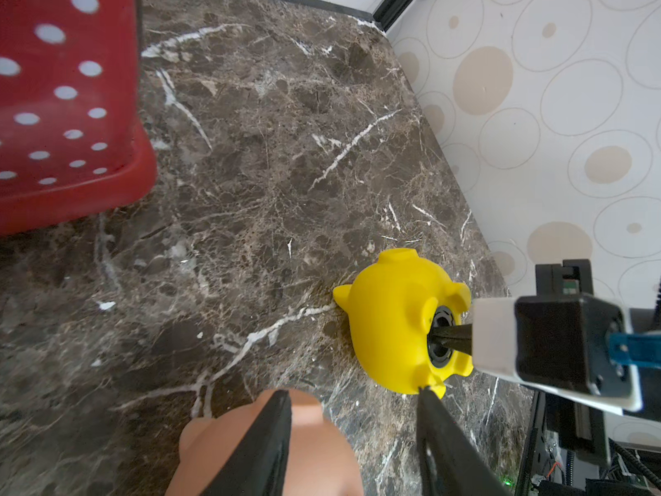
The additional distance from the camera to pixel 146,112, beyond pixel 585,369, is 147 mm.
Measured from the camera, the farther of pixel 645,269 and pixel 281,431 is pixel 645,269.
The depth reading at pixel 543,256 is 538 mm.
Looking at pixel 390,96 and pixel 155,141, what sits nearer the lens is pixel 155,141.
